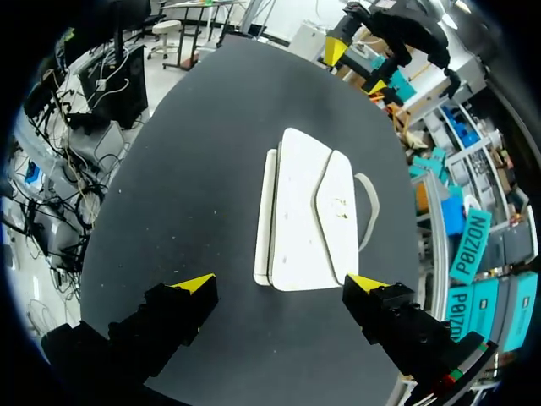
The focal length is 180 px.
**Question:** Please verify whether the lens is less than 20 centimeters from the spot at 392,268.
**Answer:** no

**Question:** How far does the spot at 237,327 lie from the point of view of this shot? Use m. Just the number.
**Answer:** 0.181

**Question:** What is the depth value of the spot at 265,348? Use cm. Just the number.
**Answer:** 18.4

